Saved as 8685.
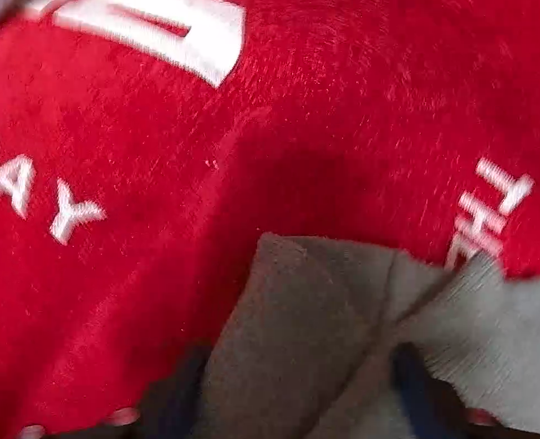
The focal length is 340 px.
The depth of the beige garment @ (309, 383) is ninety-seven millimetres.
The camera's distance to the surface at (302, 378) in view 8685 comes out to ninety-seven millimetres.
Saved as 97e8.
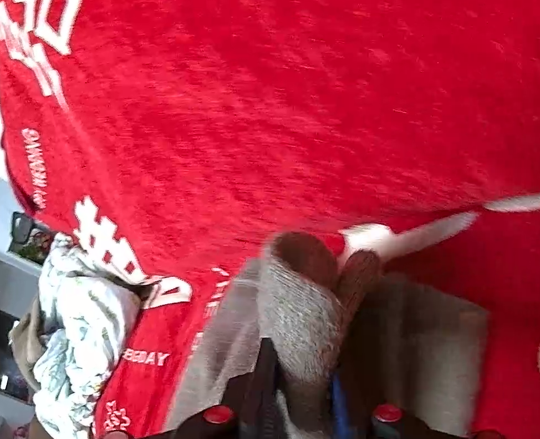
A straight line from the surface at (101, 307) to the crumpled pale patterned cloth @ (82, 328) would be one hundred eighteen millimetres long.
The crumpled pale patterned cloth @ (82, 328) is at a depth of seven hundred forty millimetres.
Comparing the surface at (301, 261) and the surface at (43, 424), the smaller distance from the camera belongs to the surface at (301, 261).
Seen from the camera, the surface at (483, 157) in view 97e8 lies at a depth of one hundred seventeen millimetres.
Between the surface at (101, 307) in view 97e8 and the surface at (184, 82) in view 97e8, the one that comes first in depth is the surface at (184, 82) in view 97e8.
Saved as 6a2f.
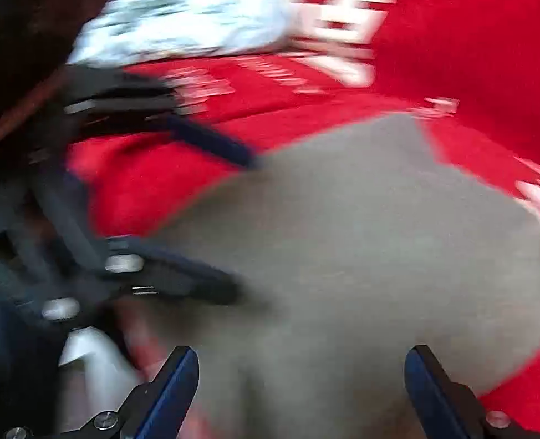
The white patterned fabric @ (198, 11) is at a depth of six hundred eighty millimetres.
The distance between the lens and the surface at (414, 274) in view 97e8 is one hundred ninety-eight millimetres.
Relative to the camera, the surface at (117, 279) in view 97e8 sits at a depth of seven hundred eighty-one millimetres.
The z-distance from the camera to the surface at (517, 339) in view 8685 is one hundred nine millimetres.
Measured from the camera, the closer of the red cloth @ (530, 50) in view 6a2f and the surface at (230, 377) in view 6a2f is the surface at (230, 377) in view 6a2f.
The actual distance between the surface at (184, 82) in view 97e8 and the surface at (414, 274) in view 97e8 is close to one hundred seventy-nine millimetres.
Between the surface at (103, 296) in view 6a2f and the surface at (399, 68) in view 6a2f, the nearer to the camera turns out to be the surface at (103, 296) in view 6a2f.
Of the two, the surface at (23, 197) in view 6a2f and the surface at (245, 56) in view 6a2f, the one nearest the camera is the surface at (23, 197) in view 6a2f.
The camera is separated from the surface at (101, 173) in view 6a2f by three hundred eighty-two millimetres.
